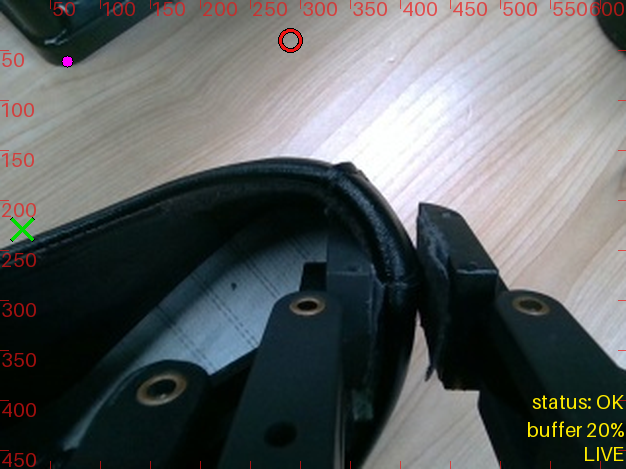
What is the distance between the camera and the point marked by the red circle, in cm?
21.7
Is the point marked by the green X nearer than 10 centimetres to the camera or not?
No
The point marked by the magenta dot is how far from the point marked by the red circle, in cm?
10.5
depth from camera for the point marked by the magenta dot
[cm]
20.9
